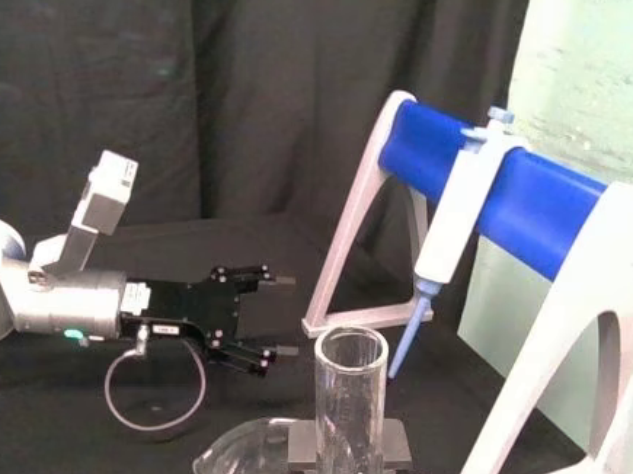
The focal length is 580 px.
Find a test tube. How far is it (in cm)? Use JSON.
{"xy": [351, 354], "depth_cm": 13.7}
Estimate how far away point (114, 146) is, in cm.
82.3
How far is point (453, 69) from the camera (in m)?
0.882
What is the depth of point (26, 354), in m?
0.591
